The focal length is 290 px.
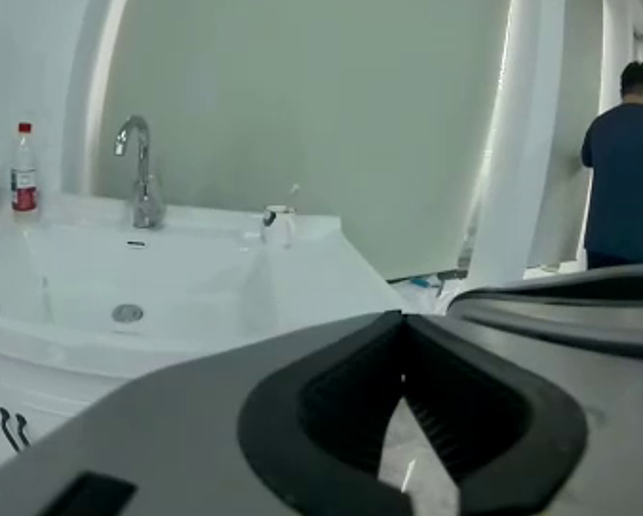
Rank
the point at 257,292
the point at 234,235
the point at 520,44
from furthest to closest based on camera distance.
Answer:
1. the point at 520,44
2. the point at 234,235
3. the point at 257,292

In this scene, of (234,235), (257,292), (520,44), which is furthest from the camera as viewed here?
(520,44)

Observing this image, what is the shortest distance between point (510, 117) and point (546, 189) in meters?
0.557

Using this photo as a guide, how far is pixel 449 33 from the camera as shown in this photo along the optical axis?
85.5 cm

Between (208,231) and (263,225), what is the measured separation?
14.1 centimetres

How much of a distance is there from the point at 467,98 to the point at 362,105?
517 mm

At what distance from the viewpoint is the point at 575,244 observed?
1506 mm

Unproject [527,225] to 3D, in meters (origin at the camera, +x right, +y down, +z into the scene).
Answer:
(0.942, -0.103, 1.110)

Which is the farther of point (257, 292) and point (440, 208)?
point (440, 208)

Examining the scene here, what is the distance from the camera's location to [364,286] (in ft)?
1.857

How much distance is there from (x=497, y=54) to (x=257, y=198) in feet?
4.130

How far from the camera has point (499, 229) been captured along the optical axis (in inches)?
45.55

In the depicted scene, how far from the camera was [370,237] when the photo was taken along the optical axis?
1.124m

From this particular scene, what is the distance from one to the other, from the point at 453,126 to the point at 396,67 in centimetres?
36.8

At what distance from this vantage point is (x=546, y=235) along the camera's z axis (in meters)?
1.373

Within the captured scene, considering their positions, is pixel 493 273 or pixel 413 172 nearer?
pixel 413 172

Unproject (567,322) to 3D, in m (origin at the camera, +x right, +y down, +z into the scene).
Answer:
(0.072, 0.025, 0.070)

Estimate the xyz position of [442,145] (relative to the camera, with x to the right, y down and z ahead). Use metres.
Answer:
(0.496, -0.457, 1.054)

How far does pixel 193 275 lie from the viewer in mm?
668

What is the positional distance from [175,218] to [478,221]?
1.247 metres

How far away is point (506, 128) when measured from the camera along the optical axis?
102.0cm

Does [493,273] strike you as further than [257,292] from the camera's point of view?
Yes

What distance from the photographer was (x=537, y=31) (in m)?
0.755
